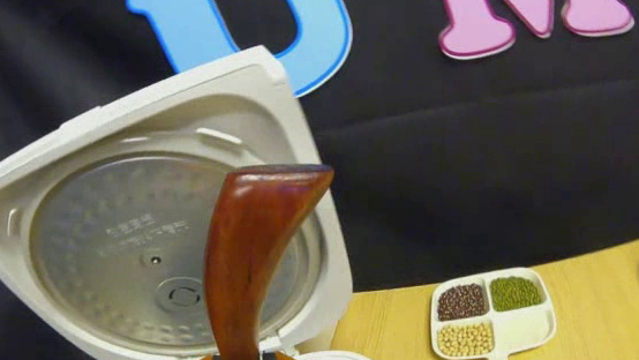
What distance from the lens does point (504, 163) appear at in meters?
0.533

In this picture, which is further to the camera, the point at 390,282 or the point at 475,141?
the point at 390,282

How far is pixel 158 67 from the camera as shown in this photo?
547mm

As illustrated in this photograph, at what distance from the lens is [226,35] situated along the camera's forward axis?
52.3cm

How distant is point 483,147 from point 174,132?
0.486 m

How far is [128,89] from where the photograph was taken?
565mm

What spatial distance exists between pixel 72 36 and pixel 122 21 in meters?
0.116

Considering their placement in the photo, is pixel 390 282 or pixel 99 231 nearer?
pixel 99 231

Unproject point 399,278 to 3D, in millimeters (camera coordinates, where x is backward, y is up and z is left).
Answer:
(-668, -207, -158)

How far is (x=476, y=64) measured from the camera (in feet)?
1.584

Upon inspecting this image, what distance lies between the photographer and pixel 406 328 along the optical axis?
1.526ft

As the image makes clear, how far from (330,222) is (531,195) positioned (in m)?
0.476

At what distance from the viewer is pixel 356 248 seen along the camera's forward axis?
65.4cm

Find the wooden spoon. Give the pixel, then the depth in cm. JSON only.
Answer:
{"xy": [252, 274], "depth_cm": 9.5}

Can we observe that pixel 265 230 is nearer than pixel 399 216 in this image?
Yes

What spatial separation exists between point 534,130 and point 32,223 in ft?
2.022

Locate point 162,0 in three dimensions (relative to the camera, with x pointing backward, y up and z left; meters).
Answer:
(-0.500, 0.340, 0.240)

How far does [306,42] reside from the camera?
0.512 meters
